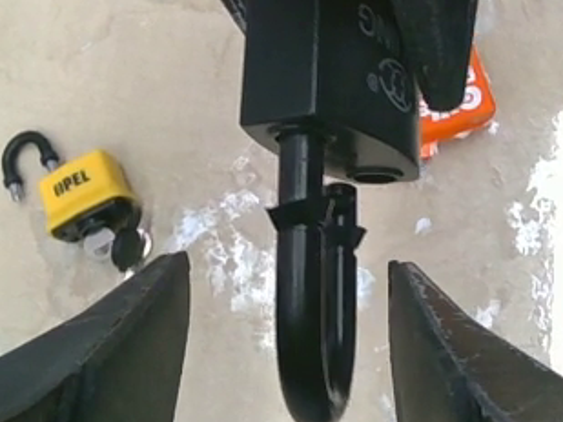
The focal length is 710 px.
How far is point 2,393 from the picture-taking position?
83 mm

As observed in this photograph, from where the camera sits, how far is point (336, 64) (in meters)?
0.127

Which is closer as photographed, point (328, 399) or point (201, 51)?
point (328, 399)

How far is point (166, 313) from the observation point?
129mm

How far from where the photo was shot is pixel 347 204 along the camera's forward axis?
0.445ft

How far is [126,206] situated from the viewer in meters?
0.399

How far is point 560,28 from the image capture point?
0.401 m

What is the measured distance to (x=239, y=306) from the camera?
0.398 meters

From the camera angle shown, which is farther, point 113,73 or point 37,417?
point 113,73

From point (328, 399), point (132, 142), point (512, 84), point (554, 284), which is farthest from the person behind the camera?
point (132, 142)

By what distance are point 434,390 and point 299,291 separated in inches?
1.57

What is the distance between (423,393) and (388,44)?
6.9 cm

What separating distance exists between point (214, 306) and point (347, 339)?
27.2 centimetres

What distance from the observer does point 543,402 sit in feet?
0.256

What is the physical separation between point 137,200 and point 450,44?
0.291 m

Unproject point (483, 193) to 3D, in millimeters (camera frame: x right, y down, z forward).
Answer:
(112, -10, 388)

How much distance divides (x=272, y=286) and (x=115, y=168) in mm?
111

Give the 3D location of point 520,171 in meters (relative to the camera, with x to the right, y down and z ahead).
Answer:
(0.133, -0.022, 0.388)

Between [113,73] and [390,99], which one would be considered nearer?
[390,99]

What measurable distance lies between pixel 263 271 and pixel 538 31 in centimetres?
21.2

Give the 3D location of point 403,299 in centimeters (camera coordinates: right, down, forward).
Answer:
(2.1, 1.5, 12.4)

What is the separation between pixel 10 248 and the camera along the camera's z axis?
427 mm

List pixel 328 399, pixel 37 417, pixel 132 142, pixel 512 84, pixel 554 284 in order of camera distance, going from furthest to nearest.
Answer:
1. pixel 132 142
2. pixel 512 84
3. pixel 554 284
4. pixel 328 399
5. pixel 37 417
